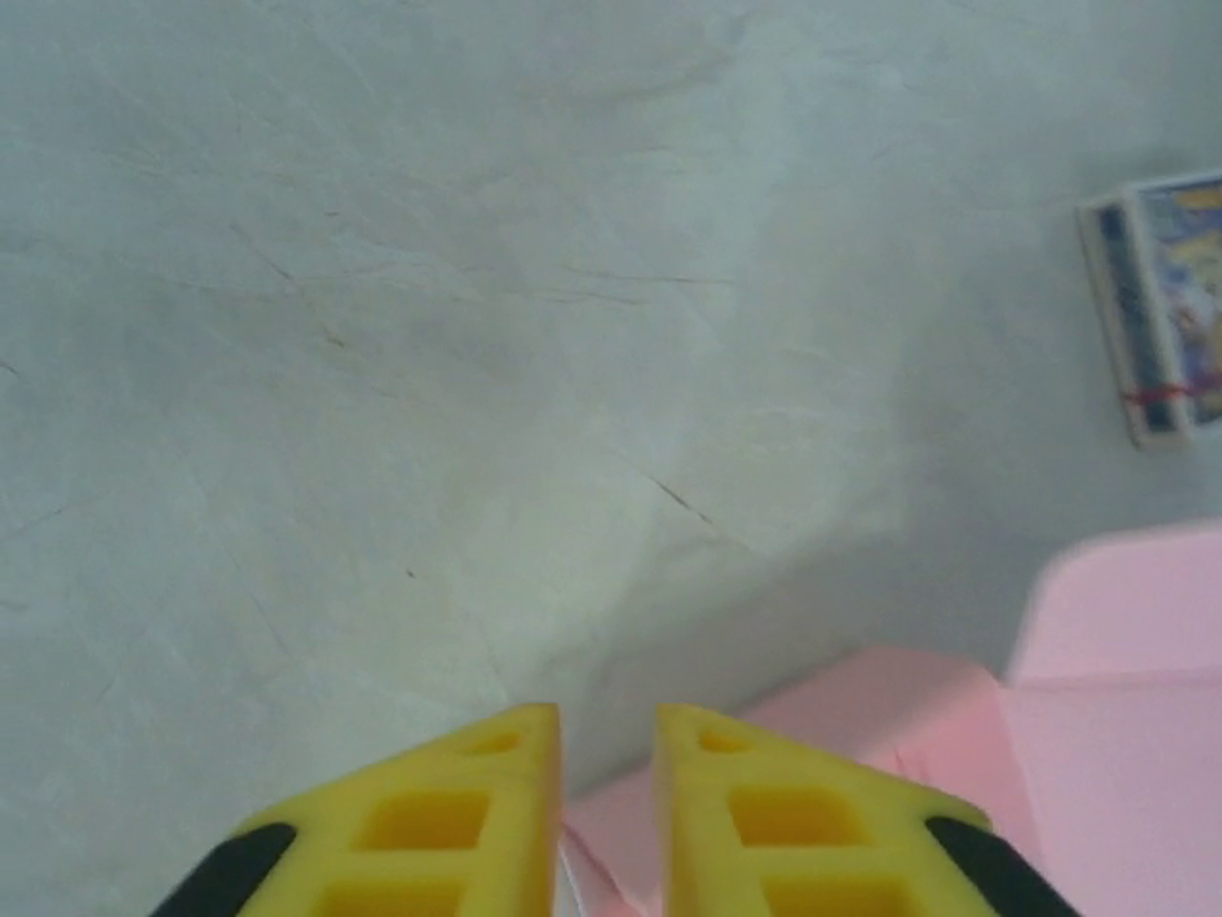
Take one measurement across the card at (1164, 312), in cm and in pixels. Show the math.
Physical size: about 8.6 cm
Endpoints: (1146, 181), (1182, 439)
Size in pixels = sqrt((1182 - 1146)^2 + (439 - 181)^2) = 260 px
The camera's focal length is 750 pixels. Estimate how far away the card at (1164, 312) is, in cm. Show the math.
Depth = focal length * physical size / size in pixels = 750 * 8.6 / 260 = 24.8 cm
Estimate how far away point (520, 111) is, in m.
0.19
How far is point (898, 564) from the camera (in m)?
0.22
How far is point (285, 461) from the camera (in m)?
0.17
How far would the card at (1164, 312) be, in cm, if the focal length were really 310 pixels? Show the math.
Depth = focal length * physical size / size in pixels = 310 * 8.6 / 260 = 10.3 cm
